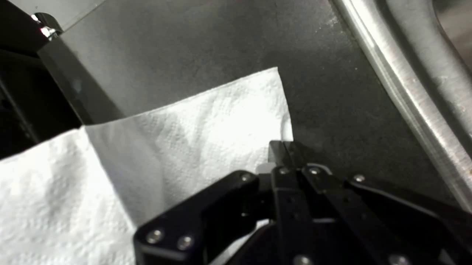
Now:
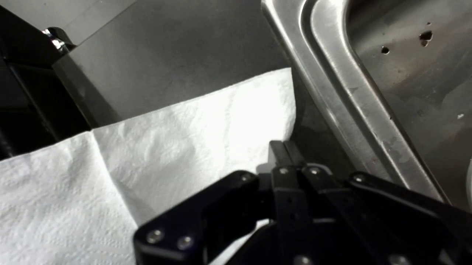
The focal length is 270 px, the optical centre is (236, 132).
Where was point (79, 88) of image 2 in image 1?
[73, 80]
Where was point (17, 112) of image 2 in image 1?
out of view
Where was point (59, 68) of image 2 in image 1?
[47, 55]
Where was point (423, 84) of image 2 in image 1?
out of view
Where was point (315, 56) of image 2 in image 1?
[389, 35]
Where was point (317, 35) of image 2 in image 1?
[391, 8]
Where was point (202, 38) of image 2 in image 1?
[237, 15]
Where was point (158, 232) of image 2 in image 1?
on the gripper
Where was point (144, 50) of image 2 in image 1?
[160, 31]
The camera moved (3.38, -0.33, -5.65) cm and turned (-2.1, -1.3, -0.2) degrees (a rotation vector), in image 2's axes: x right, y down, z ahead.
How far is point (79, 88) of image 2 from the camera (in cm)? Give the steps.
In image 1: (73, 80)
Lens distortion: small
With the camera's turn undone = (73, 80) rotated by (2.1, 1.3, 0.2) degrees = (80, 70)
Parallax in y = 70 - 88 = -18 px
Pixels from centre = 70 - 132 = -62 px
Depth = (focal length * move down - pixels from centre * move ahead) / parallax = (270 * (-0.33) - (-62) * (-5.65)) / (-18) = (-89.1 - 350.3) / (-18) = -439.4 / (-18) = 24.4 cm
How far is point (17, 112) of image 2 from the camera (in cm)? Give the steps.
In image 1: out of view, so can't triangulate
Depth: about 20.3 cm
